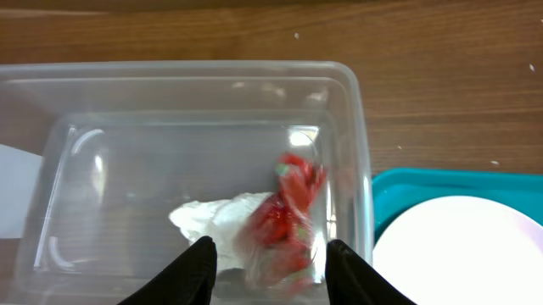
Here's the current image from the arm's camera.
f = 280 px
The sideways correction needed to align the end effector with the teal tray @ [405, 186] is 135 millimeters right.
From where the picture was taken, the teal tray is about 277 millimeters away.
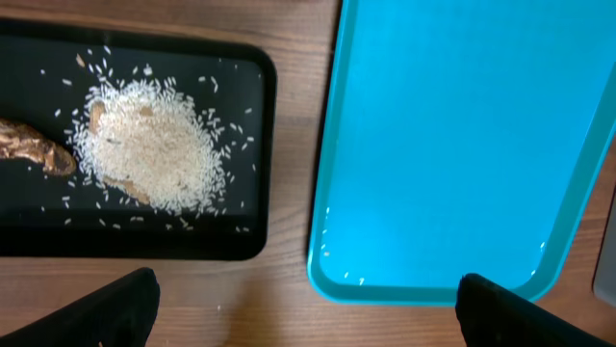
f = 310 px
The sideways correction needed to align the end effector with the black tray @ [39, 46] is 216 millimeters left.
From where the picture was taken, the teal tray @ [472, 106] is about 309 millimeters away.
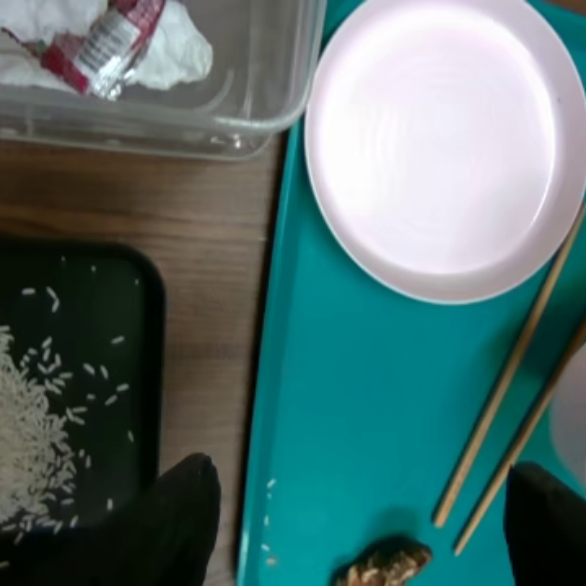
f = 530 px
The sideways correction needed to align the end effector with the teal tray @ [380, 367] is 9 millimeters right.
From where the picture was taken, the black tray @ [104, 279] is about 270 millimeters away.
